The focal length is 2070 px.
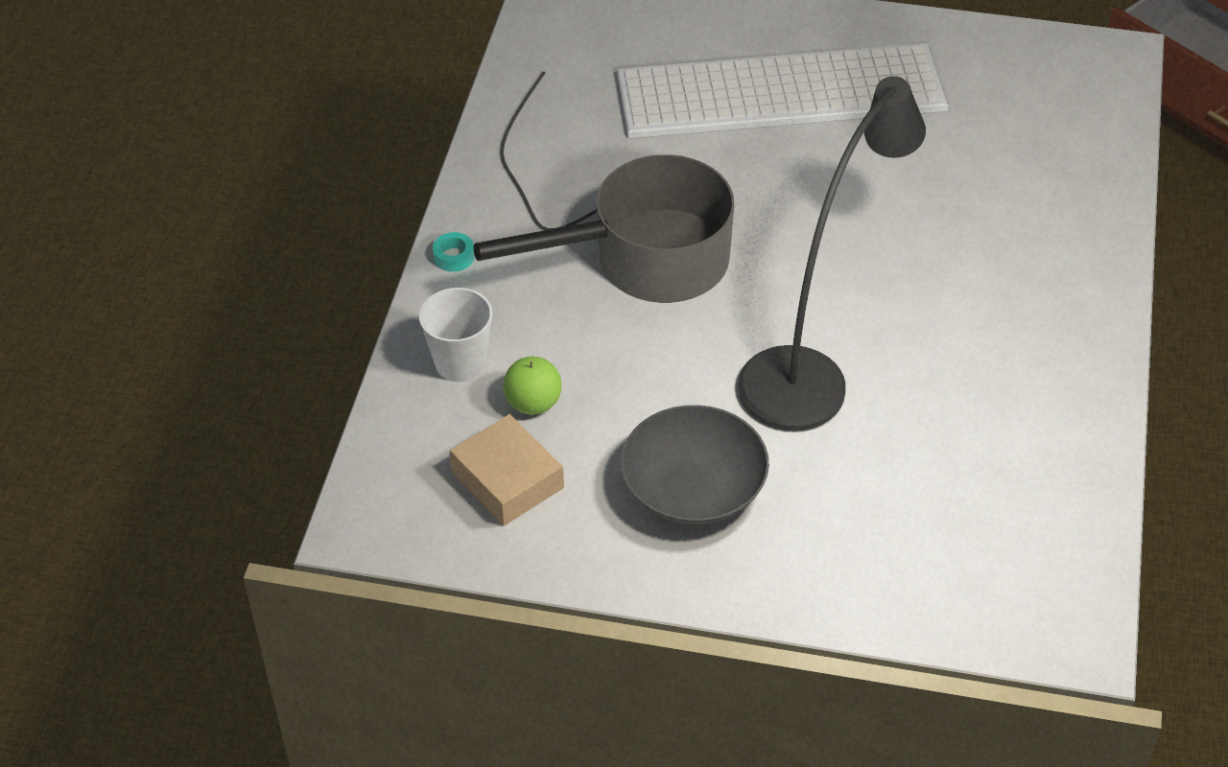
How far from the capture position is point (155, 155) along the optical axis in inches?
161.64

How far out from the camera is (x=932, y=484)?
7.804 ft

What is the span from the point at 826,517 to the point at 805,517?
0.024 metres

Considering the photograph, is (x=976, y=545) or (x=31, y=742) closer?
(x=976, y=545)

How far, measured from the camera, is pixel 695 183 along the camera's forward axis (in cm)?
262.7

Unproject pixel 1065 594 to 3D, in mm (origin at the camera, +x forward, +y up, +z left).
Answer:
(2276, -233, -496)

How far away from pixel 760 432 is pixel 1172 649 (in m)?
1.205

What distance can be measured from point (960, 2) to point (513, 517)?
2.420 m

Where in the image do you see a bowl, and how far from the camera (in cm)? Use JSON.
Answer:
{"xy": [695, 464], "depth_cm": 239.6}

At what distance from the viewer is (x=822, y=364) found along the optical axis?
247.7cm

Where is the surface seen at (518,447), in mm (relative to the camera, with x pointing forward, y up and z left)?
(2368, -73, 109)

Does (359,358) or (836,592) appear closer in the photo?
(836,592)

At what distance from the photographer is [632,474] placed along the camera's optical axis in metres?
2.359

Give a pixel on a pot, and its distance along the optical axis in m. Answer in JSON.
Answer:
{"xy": [649, 219], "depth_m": 2.662}

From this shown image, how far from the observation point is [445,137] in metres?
4.133

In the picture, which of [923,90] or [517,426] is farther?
[923,90]

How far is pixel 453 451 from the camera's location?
7.759ft

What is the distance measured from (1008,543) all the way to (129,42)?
2641mm

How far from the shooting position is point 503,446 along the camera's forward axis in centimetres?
236.9
